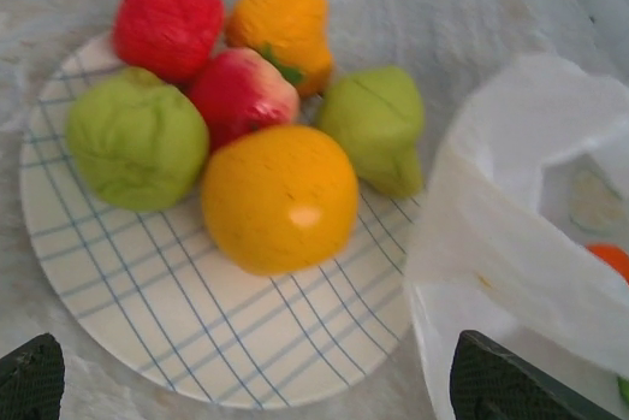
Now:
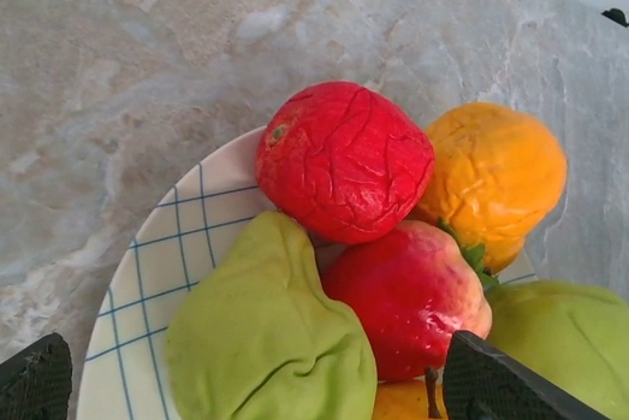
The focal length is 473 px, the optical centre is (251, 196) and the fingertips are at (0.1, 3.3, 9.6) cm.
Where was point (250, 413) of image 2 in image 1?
[110, 137]
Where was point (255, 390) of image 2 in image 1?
[109, 123]
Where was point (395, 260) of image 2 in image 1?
[213, 69]
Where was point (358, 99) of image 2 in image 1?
out of view
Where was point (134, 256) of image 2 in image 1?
[41, 110]
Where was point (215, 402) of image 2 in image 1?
[89, 138]
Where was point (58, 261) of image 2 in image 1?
out of view
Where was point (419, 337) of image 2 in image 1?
[238, 107]
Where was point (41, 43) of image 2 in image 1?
out of view
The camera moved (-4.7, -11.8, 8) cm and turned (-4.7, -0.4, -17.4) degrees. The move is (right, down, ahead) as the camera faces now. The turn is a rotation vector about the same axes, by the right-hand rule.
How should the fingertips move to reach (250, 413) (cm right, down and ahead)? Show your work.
Same point in image 1: (110, 137)
Lens distortion: small
With the camera's turn undone = (110, 137) rotated by (4.7, 0.4, 17.4) degrees = (141, 58)
Parallax in y = 58 − 413 = -355 px
Pixels from centre = 58 − 196 = -138 px
Depth = (focal length × move down − pixels from centre × move ahead) ÷ parallax = (473 × (-11.8) − (-138) × 8) ÷ (-355) = (-5581.4 − (-1104)) ÷ (-355) = -4477.4 ÷ (-355) = 12.6 cm
Right of the camera = (x − centre x) × depth ÷ focal length = (250 − 251) × 12.6 ÷ 473 = 0.0 cm
Down from the camera = (y − centre y) × depth ÷ focal length = (413 − 196) × 12.6 ÷ 473 = 5.8 cm
From the fingertips = (right, down, depth) − fingertips = (0.0, 5.8, 12.6) − (0.1, 3.3, 9.6) = (-0.1, 2.5, 3.0) cm
Would the fingertips close on that exact spot? no
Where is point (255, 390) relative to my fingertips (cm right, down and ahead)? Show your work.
Same point in image 1: (109, 123)
Lens distortion: small
With the camera's turn undone = (109, 123) rotated by (4.7, 0.4, 17.4) degrees = (144, 44)
Parallax in y = 44 − 390 = -346 px
Pixels from centre = 44 − 196 = -152 px
Depth = (focal length × move down − pixels from centre × move ahead) ÷ parallax = (473 × (-11.8) − (-152) × 8) ÷ (-346) = (-5581.4 − (-1216)) ÷ (-346) = -4365.4 ÷ (-346) = 12.6 cm
Right of the camera = (x − centre x) × depth ÷ focal length = (255 − 251) × 12.6 ÷ 473 = 0.1 cm
Down from the camera = (y − centre y) × depth ÷ focal length = (390 − 196) × 12.6 ÷ 473 = 5.2 cm
From the fingertips = (right, down, depth) − fingertips = (0.1, 5.2, 12.6) − (0.1, 3.3, 9.6) = (0.0, 1.9, 3.0) cm
Would the fingertips close on that exact spot? no
